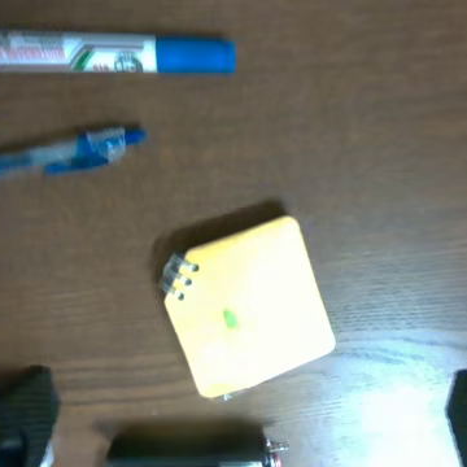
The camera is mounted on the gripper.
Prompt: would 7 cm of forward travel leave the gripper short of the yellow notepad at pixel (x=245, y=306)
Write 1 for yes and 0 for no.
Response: 1

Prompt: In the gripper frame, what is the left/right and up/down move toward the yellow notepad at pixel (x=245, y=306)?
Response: left by 0.5 cm / down by 5.9 cm

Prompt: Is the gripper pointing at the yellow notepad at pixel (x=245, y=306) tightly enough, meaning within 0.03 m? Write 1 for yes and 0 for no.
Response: 0

